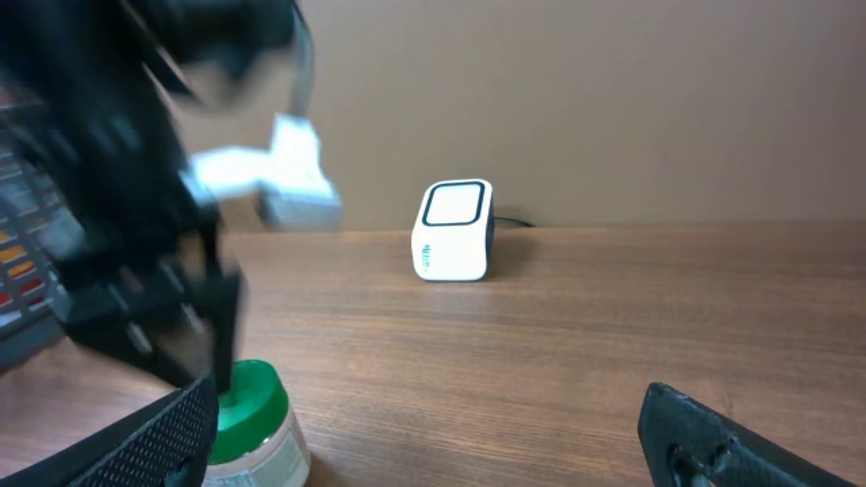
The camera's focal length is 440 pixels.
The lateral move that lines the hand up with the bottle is 100 mm to the left.
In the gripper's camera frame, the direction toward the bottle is down.
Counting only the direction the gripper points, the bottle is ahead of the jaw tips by 109 mm.
